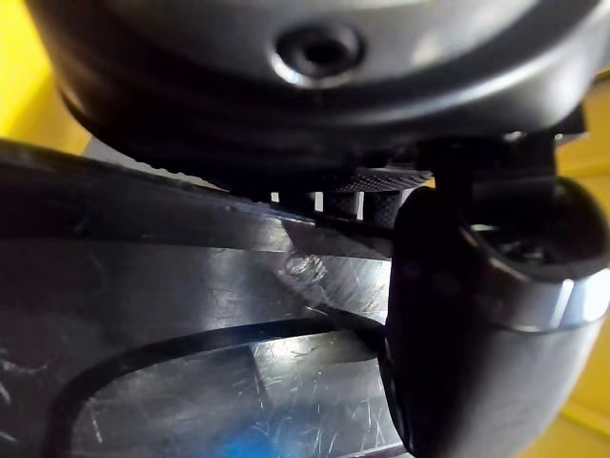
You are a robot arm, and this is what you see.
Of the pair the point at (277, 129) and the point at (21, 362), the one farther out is the point at (21, 362).
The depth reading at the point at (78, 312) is 7.7 centimetres.
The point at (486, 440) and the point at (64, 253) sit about 11.3 centimetres from each other.
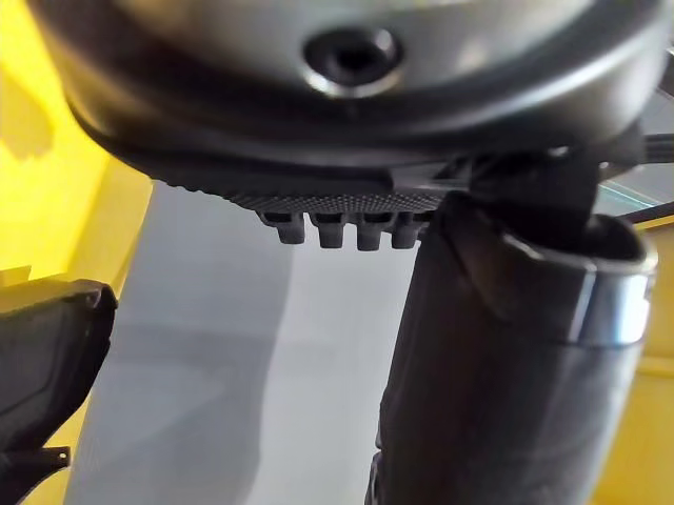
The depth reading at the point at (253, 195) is 6.9 centimetres.
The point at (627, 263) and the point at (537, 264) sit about 1.2 centimetres from each other.
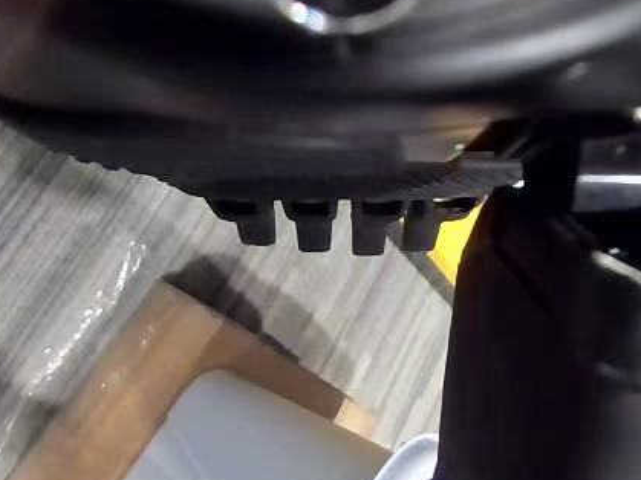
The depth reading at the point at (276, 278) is 91.1 centimetres.
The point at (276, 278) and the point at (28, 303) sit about 41.2 centimetres from each other.
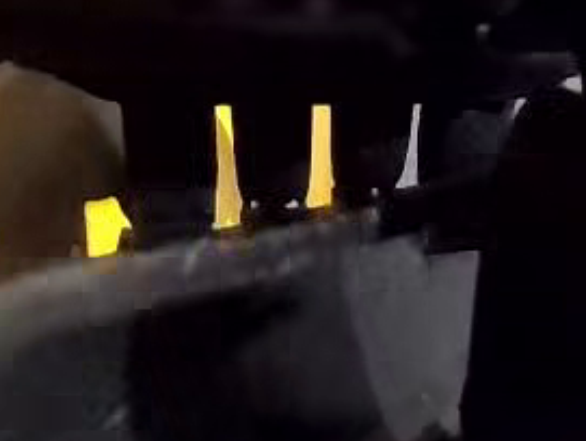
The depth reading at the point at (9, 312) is 5.3 centimetres.
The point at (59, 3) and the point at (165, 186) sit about 4.2 centimetres from each other.
